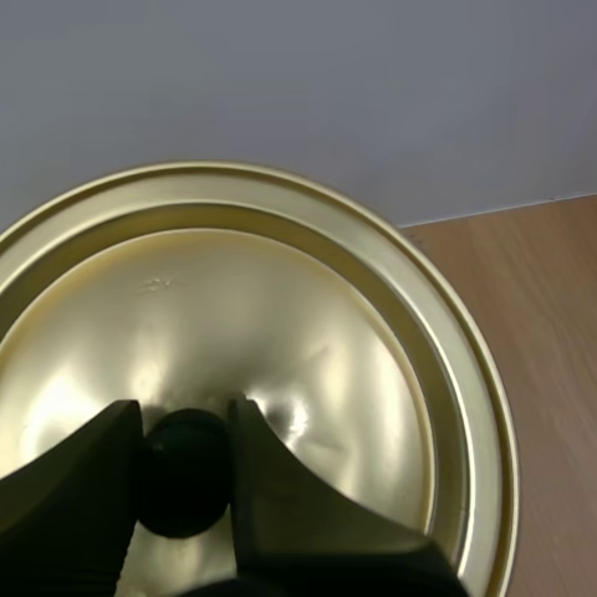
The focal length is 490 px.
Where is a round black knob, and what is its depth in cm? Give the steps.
Pixel: (185, 485)
Opposite edges: (184, 409), (184, 537)
Apparent span = 537 - 409 = 128 px
Physical span ≈ 3.0 cm
Depth = focal length × physical span / apparent span = 490 × 3.0 / 128 = 11.5 cm
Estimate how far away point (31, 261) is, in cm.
14.0
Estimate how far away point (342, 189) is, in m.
0.260
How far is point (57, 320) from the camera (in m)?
0.145
